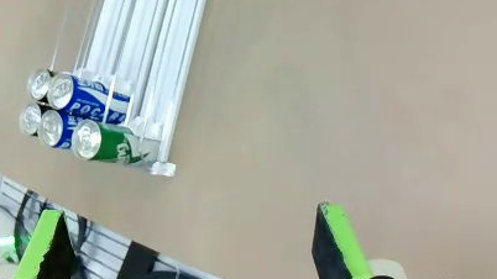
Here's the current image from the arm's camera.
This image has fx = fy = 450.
spatial distance the Pepsi can at (82, 98) to the rack at (145, 20) ... 18.9 cm.
width of the green can at (98, 141) in scene ... 4.5 cm.
